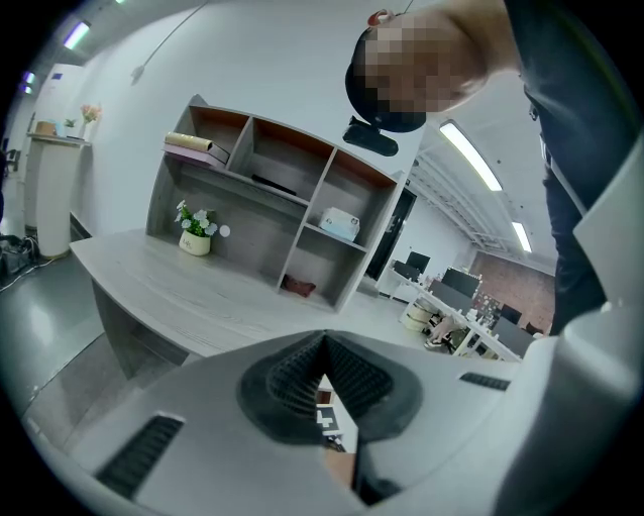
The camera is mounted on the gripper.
> Estimate the camera's range to the spot at pixel [430, 284]. Measure in feet. Leave out the unit.
7.3
> Estimate the camera's range to the spot at pixel [312, 177]. Measure in feet. Leave out the unit.
1.8
> Estimate the camera's range to the spot at pixel [434, 207]. Measure in feet. Leave out the unit.
11.0
